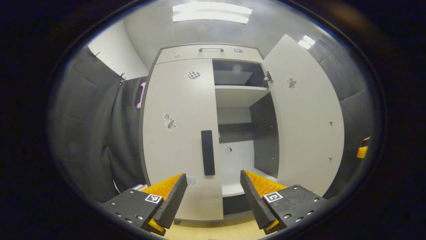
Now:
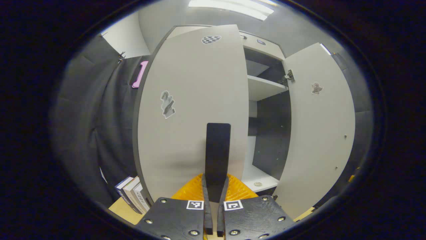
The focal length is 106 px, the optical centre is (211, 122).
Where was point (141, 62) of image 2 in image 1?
[142, 84]
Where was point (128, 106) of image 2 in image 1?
[138, 124]
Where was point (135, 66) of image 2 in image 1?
[137, 88]
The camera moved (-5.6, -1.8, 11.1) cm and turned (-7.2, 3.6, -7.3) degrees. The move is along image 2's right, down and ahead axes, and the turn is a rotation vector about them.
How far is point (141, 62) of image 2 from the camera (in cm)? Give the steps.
Same point in image 1: (142, 84)
Lens distortion: too large to triangulate
Estimated depth ~ 62.9 cm
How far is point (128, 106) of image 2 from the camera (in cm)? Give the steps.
Same point in image 1: (138, 124)
Lens distortion: too large to triangulate
Estimated depth ~ 64.1 cm
